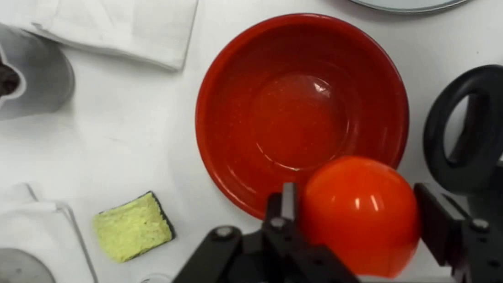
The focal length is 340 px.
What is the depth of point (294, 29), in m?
0.25
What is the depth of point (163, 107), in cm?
31.3
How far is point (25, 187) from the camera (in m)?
0.33
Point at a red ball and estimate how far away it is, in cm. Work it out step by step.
Pixel: (358, 200)
Edges: (311, 177), (415, 250)
Apparent span = √((415 − 311)² + (250 − 177)²) = 127 px
Actual span ≈ 5.6 cm
Distance from the camera = focal length × actual span / apparent span = 340 × 5.6 / 127 = 15.0 cm
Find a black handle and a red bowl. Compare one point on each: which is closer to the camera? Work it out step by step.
Black handle: pixel (490, 83), depth ≈ 19.3 cm
Red bowl: pixel (303, 103), depth ≈ 30.5 cm
Comparison: 19.3 < 30.5
Closer: black handle
